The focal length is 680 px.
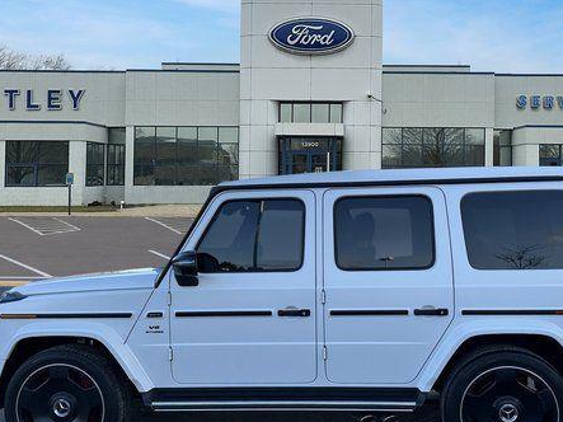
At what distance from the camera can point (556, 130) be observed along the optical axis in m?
37.6

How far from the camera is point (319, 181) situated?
4507 millimetres

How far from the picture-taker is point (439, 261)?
14.1ft

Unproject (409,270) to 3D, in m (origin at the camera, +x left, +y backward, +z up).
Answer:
(-0.83, -4.33, -0.38)

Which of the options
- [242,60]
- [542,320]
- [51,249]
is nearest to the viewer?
[542,320]

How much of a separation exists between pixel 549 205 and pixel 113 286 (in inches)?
114

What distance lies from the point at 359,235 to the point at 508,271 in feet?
3.24

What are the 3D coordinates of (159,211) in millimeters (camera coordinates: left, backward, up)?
(6419, -36092, -49)

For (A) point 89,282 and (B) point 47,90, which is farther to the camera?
(B) point 47,90

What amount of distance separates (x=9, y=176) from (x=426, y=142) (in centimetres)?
2440

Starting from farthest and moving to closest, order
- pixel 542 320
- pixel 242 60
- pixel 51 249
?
1. pixel 242 60
2. pixel 51 249
3. pixel 542 320

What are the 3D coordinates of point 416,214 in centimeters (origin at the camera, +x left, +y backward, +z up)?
(-89, -441, -2)

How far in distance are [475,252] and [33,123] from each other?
39179mm

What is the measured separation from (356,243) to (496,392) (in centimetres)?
130

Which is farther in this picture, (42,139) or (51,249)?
(42,139)

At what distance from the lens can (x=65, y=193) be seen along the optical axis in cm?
3932

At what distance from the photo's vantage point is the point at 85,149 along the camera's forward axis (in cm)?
4009

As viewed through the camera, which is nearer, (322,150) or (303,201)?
(303,201)

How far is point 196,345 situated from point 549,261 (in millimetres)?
2339

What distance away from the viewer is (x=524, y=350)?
4239 millimetres

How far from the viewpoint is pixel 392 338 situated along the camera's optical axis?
4.28 meters

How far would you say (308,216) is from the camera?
14.7 ft

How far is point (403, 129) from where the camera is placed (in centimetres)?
4036
